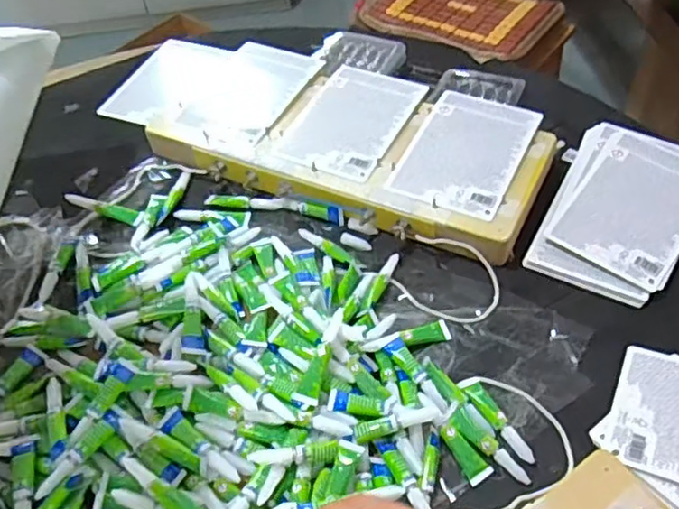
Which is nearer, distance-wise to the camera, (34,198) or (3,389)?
(3,389)

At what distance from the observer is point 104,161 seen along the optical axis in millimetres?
769

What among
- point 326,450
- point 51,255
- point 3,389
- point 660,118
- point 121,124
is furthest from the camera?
point 660,118

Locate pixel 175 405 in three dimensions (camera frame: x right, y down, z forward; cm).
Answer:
(-12.9, 12.0, 52.4)

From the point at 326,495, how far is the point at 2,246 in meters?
0.437

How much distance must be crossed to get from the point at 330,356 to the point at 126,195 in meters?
0.335

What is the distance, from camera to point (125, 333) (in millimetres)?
584

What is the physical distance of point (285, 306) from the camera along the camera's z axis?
0.562m

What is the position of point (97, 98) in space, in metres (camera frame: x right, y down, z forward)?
(-0.304, -0.197, 0.846)

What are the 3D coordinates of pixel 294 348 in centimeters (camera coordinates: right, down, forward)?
(-3.7, 7.9, 54.2)

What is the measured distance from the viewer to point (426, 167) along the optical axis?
0.654 meters

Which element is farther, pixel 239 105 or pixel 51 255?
pixel 239 105

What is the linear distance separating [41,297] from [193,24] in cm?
192.4

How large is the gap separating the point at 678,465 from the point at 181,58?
2.316ft

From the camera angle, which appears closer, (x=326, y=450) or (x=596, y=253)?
(x=326, y=450)

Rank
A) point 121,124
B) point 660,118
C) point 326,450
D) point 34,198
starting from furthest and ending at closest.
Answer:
point 660,118, point 121,124, point 34,198, point 326,450

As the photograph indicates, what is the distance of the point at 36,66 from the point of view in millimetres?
649

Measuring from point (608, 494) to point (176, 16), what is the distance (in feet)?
7.399

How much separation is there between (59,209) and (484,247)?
455 millimetres

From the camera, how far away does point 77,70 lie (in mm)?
927

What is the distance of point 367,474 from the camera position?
481 millimetres

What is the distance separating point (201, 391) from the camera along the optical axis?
0.526 m

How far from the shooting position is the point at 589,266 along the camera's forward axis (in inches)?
23.19
